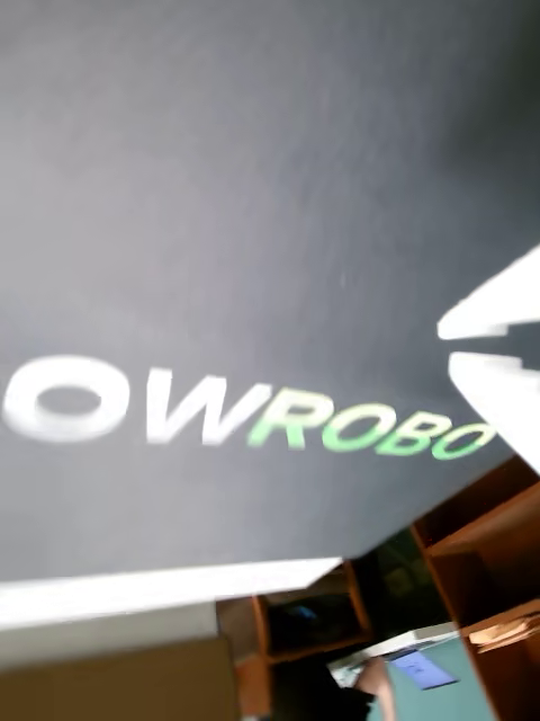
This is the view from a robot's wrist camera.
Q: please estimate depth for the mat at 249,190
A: 99 millimeters
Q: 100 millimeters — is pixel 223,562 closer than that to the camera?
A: no
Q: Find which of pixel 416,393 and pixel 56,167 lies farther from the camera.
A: pixel 416,393
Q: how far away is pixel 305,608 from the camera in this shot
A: 1395 millimeters
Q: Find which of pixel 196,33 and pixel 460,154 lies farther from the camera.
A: pixel 460,154
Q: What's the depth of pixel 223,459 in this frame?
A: 191 millimeters
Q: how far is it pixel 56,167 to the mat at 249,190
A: 43 millimeters
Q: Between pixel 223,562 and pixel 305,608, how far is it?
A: 1320 millimeters
